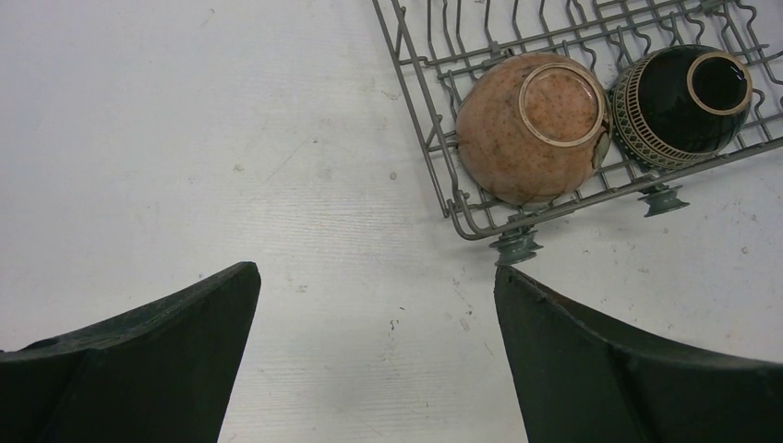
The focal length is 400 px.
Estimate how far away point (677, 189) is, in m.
0.370
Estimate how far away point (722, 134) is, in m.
0.316
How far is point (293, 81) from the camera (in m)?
0.366
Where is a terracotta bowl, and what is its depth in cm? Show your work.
Location: (534, 122)
Opposite edges: (458, 138), (609, 118)
Size in pixels = sqrt((609 - 458)**2 + (138 - 118)**2) = 152 px
Real size ~ 11.1 cm
Distance = focal length * real size / size in pixels = 400 * 11.1 / 152 = 29.2 cm
